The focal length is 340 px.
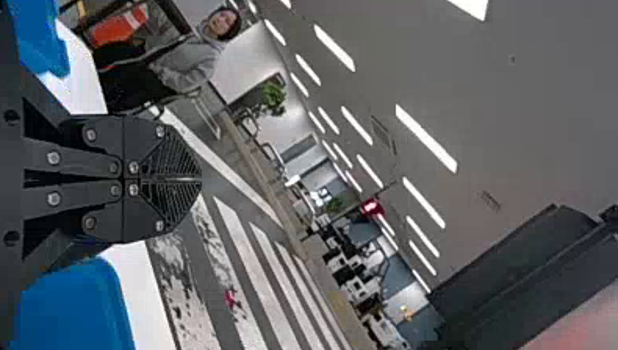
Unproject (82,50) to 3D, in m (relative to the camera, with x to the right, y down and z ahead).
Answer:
(-0.542, -0.298, 0.804)

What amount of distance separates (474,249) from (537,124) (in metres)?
3.428

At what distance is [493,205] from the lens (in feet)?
13.230

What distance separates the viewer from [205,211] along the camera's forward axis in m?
3.310

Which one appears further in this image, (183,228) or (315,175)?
(315,175)

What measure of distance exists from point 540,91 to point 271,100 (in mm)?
5344

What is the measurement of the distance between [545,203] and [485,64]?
1441 mm

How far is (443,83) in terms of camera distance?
3.474 meters

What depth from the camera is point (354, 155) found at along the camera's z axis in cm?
785.5

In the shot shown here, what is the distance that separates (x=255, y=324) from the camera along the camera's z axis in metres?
2.733

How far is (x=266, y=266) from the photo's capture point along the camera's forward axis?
4.097 m

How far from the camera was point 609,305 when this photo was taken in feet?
5.903

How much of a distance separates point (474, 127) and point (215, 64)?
101.27 inches

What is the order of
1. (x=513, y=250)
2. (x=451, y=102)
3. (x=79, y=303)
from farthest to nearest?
(x=451, y=102) → (x=513, y=250) → (x=79, y=303)

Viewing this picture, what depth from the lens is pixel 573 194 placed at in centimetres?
273.2

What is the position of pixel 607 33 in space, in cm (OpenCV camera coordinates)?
(156.8, -74.4, 178.6)

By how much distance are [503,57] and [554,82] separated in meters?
0.426

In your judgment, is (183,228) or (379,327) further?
(379,327)

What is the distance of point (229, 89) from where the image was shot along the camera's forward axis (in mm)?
6851

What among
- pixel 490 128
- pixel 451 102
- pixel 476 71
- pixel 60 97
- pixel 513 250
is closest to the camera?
pixel 60 97

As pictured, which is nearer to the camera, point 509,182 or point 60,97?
point 60,97

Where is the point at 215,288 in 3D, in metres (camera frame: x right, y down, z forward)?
(-0.695, 0.841, 2.501)

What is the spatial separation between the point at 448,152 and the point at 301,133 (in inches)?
154.72
